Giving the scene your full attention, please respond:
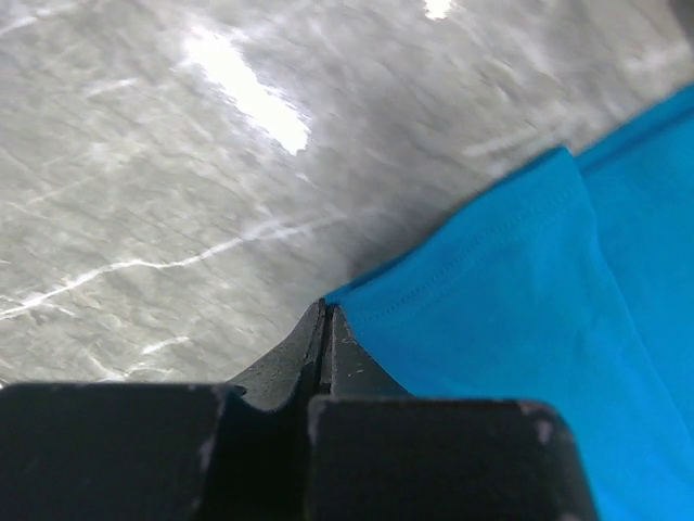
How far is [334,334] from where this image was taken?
0.112 meters

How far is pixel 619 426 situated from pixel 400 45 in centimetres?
18.5

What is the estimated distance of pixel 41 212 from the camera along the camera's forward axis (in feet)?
0.567

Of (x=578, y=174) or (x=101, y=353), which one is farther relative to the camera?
(x=101, y=353)

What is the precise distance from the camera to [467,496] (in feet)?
0.094

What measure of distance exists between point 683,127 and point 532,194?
51 mm

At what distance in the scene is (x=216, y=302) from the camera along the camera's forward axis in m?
0.189

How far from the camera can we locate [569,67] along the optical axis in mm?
135

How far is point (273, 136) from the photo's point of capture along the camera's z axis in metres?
0.152

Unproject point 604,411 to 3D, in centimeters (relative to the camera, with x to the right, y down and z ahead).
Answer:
(11.5, 6.6, 18.6)

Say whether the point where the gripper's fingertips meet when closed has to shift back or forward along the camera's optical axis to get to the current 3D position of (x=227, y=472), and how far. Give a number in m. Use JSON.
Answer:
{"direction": "back", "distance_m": 0.110}

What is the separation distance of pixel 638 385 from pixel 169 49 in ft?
0.738

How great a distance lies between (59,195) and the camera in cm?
16.9

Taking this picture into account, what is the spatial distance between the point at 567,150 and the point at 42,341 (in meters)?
0.248

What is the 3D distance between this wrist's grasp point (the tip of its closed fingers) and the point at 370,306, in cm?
2.6

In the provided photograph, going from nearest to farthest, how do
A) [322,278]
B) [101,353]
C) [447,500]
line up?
1. [447,500]
2. [322,278]
3. [101,353]

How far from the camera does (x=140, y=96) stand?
0.148m

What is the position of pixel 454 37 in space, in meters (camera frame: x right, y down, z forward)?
(0.035, -0.071, 0.133)

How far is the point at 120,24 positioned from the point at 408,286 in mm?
134

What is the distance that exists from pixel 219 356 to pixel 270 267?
58 millimetres

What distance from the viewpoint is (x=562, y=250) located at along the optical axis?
6.18 inches

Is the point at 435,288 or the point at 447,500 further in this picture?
the point at 435,288

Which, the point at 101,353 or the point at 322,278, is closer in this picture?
the point at 322,278

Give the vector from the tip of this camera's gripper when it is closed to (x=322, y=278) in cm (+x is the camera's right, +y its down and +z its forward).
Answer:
(-0.4, -1.1, 3.0)

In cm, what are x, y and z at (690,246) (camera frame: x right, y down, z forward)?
(12.6, -0.6, 15.3)

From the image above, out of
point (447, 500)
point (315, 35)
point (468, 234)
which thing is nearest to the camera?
point (447, 500)

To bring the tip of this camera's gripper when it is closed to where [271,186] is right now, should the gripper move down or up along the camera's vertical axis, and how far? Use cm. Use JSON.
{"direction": "up", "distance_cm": 4.7}
